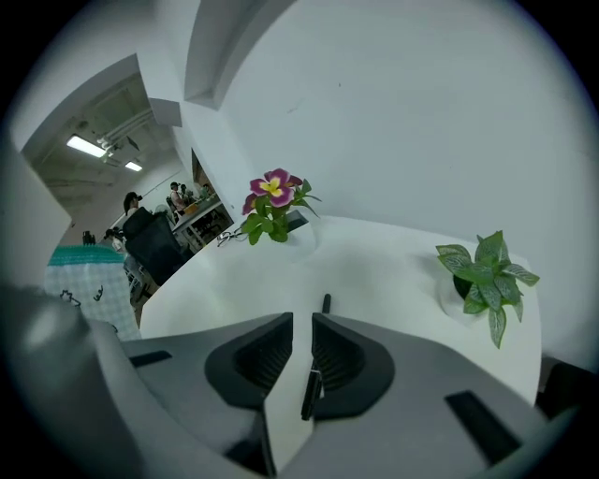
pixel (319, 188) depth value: 46.2 cm
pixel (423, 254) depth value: 18.4 cm
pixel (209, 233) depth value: 328.9 cm
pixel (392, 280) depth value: 17.5 cm
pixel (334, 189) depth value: 41.8 cm
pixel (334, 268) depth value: 22.6 cm
